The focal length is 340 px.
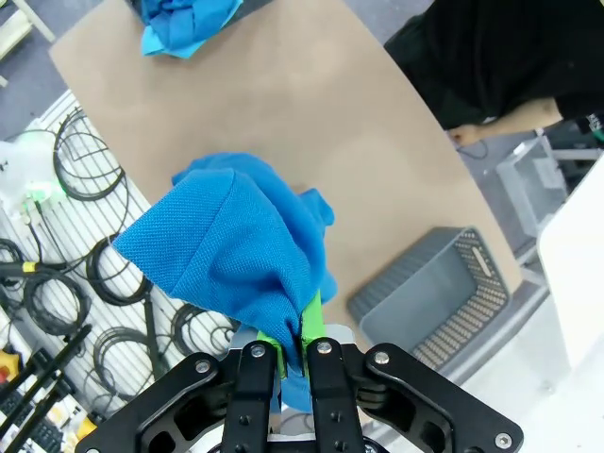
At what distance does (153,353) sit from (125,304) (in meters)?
0.142

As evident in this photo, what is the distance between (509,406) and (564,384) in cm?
32.5

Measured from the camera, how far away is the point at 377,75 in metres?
0.670

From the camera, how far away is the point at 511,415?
134.2 cm

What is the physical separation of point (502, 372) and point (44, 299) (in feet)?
7.090

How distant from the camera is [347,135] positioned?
67.6 cm

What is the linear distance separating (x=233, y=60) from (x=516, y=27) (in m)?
0.574

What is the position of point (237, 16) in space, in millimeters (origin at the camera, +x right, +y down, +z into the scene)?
(-133, -455, 597)

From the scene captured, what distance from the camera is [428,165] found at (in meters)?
0.709

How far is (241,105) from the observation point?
0.639 m

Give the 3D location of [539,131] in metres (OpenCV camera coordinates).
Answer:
(1.493, -0.662, 1.718)

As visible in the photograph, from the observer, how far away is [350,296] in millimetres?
714

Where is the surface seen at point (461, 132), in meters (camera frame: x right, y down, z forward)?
(0.438, -0.287, 0.844)

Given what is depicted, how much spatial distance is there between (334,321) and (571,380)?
4.892ft

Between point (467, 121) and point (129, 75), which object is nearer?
point (129, 75)

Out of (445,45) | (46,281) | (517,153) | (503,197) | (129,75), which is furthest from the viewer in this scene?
(503,197)

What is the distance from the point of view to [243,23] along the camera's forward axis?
617 millimetres

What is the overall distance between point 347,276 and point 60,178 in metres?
0.739

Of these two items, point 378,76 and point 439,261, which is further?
point 439,261

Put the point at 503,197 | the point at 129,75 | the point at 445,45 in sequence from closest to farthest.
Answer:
the point at 129,75, the point at 445,45, the point at 503,197

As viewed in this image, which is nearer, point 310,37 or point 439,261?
point 310,37

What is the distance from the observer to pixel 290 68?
2.112 feet

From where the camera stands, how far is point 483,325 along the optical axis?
65.0 centimetres
